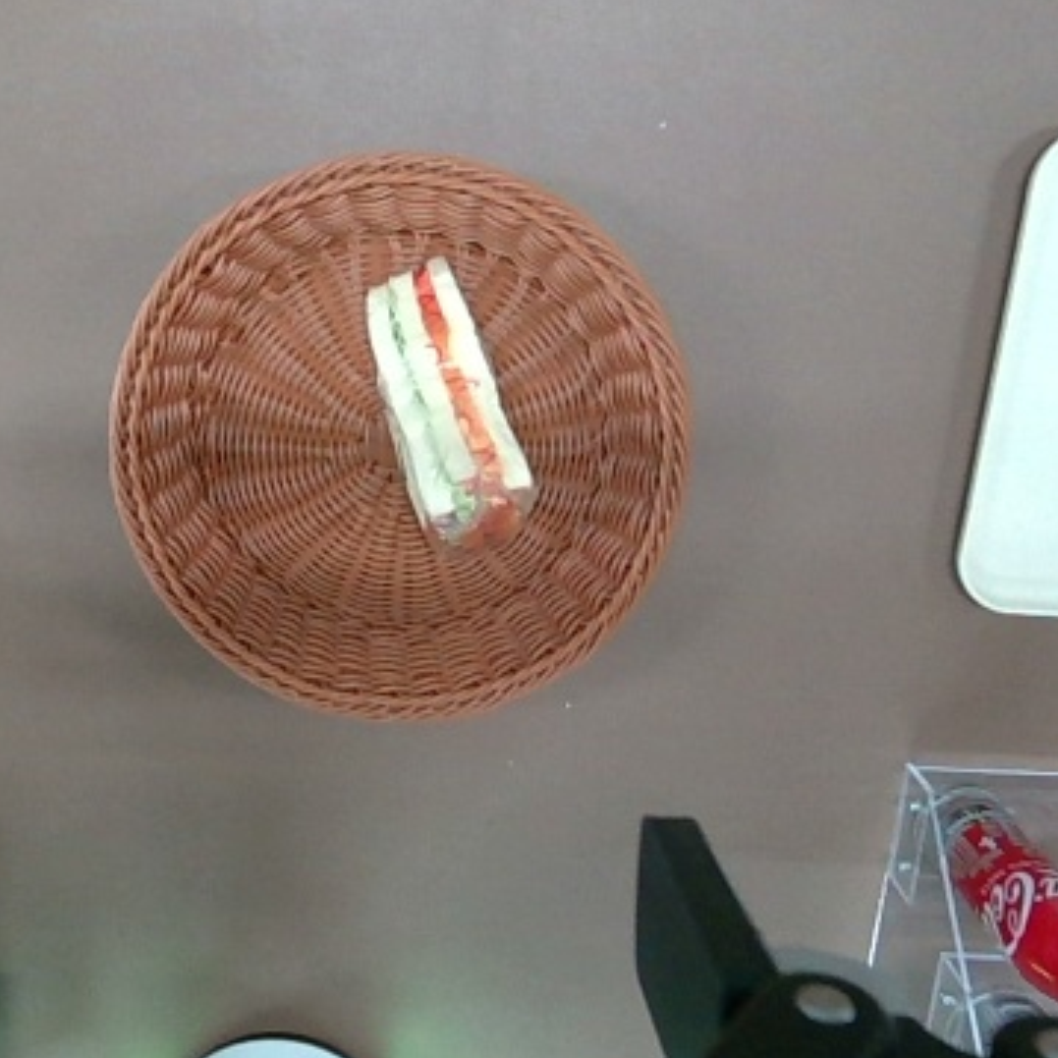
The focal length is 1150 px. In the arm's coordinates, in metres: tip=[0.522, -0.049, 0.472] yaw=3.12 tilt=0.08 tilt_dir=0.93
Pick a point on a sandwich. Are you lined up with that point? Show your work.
Sandwich: pixel (449, 402)
Spot straight below the gripper: (402, 391)
Offset right in the picture ≈ 0.022 m
Offset up in the picture ≈ -0.003 m
Picture right, in the arm's axes = (cos(yaw), sin(yaw)) = (cos(3.12), sin(3.12)) = (-1.000, 0.022)
Picture up, in the arm's axes = (-sin(yaw), cos(yaw)) = (-0.022, -1.000)
Move = offset right × picture right + offset up × picture up = 0.022 × (-1.000, 0.022) + (-0.003) × (-0.022, -1.000) = (-0.022, 0.003) m
Goal = tip + move = (0.522, -0.049) + (-0.022, 0.003) = (0.500, -0.046) m
Length of the move = √((-0.022)² + 0.003²) = 0.022 m
Lined up (within 0.02 m)? 0.022 ≥ 0.02, so no
